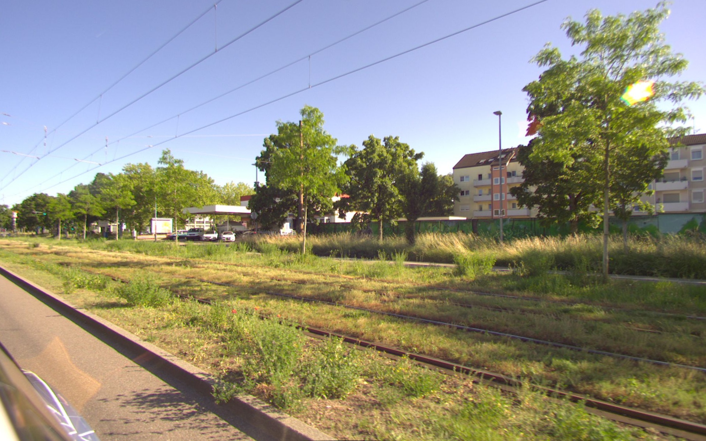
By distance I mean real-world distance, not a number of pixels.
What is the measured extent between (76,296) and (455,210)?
6917cm

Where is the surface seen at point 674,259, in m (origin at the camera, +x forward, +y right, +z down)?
(13.63, 12.16, 1.46)

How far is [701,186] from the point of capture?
48793 mm

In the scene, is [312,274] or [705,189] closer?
[312,274]

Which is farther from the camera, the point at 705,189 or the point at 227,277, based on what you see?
the point at 705,189

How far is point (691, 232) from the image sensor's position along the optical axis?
20866 millimetres

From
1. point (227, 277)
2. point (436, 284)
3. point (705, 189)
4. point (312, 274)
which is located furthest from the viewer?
point (705, 189)

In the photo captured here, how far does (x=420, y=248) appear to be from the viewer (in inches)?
759

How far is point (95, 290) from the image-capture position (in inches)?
348

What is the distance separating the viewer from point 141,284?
34.8ft

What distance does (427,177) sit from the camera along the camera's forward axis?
68.9 feet

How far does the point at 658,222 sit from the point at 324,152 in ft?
68.3

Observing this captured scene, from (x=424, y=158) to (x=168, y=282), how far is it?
26.0m

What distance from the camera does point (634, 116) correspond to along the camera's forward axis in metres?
7.35

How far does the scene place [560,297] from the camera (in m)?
7.88

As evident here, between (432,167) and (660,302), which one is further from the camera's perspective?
(432,167)

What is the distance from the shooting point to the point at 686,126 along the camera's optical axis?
7192 mm

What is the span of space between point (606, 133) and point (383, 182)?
21139 mm

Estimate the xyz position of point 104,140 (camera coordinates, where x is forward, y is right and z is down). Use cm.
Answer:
(2386, -1578, -495)

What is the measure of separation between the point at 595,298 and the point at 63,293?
1140cm

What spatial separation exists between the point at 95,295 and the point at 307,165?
27.4 ft

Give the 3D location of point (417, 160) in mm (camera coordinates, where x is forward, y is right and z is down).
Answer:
(32723, 6272, -5107)

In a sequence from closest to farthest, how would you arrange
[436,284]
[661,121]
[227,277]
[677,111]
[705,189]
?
[677,111] < [661,121] < [436,284] < [227,277] < [705,189]
